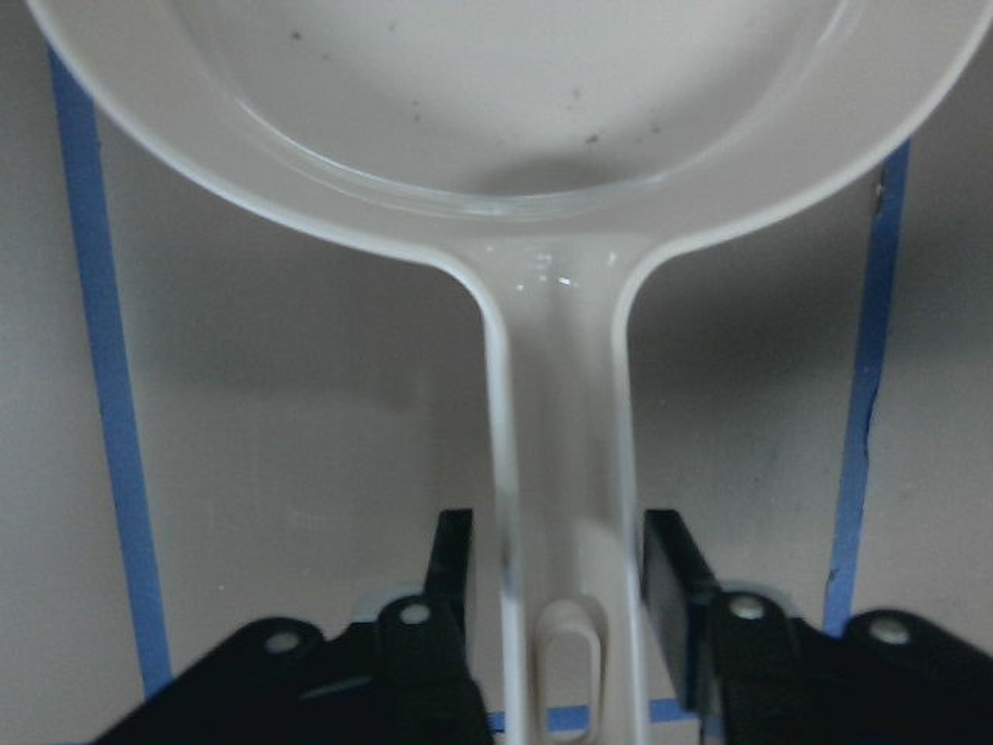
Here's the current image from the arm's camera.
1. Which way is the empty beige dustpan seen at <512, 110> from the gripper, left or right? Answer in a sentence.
With the gripper as reference, the empty beige dustpan seen at <512, 110> sits to the left.
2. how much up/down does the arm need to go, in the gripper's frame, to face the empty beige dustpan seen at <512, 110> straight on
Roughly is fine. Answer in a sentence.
The gripper-frame vertical offset from the gripper line to the empty beige dustpan seen at <512, 110> comes out to 10 cm up.
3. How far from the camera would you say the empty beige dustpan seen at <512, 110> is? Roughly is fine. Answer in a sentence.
The depth of the empty beige dustpan seen at <512, 110> is 20 cm.
